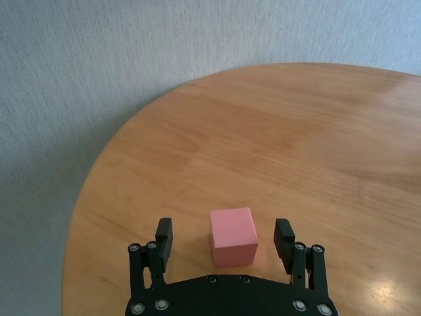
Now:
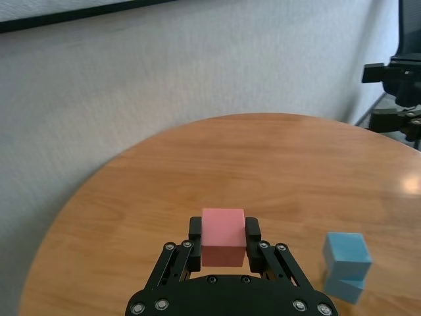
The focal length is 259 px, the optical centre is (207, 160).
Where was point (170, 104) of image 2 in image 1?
[257, 34]
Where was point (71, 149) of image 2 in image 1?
[141, 59]
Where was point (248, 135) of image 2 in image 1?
[353, 88]
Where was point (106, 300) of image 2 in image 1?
[179, 242]
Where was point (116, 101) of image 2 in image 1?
[202, 10]
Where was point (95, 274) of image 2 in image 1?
[163, 207]
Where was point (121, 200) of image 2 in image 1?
[194, 130]
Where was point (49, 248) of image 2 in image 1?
[107, 166]
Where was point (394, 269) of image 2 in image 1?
out of view
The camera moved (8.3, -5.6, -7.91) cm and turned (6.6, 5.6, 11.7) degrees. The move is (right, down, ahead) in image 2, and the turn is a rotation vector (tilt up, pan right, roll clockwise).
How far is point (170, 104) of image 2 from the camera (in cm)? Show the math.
Same point in image 1: (257, 34)
Lens distortion: small
Corrected for the turn = (257, 34) rotated by (-6.6, -5.6, -11.7) degrees = (208, 65)
Shift in y = 65 − 104 = -39 px
Pixels from centre = 65 − 160 = -95 px
Depth = (focal length × move down − pixels from centre × move ahead) / shift = (259 × (-5.6) − (-95) × (-7.91)) / (-39) = (-1450.4 − 751.45) / (-39) = -2201.85 / (-39) = 56.5 cm
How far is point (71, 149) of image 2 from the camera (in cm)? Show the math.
Same point in image 1: (141, 59)
Lens distortion: small
Corrected for the turn = (141, 59) rotated by (-6.6, -5.6, -11.7) degrees = (100, 107)
Shift in y = 107 − 149 = -42 px
Pixels from centre = 107 − 160 = -53 px
Depth = (focal length × move down − pixels from centre × move ahead) / shift = (259 × (-5.6) − (-53) × (-7.91)) / (-42) = (-1450.4 − 419.23) / (-42) = -1869.63 / (-42) = 44.5 cm
